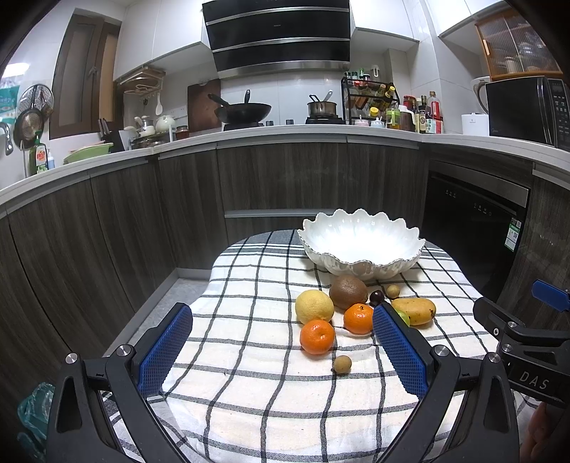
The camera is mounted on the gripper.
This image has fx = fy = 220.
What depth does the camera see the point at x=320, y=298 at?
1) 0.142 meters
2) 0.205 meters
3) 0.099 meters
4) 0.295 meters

4)

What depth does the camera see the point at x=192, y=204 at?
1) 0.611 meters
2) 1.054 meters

2)

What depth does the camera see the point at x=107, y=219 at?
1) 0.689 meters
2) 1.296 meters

1)

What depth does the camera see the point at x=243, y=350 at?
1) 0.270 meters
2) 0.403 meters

1)

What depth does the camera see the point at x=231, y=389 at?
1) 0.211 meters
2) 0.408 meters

1)

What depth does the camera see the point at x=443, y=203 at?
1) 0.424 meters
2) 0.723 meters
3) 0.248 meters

2)

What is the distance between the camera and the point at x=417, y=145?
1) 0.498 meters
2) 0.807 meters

2)

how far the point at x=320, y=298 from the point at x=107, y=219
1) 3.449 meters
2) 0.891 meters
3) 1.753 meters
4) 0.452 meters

2)

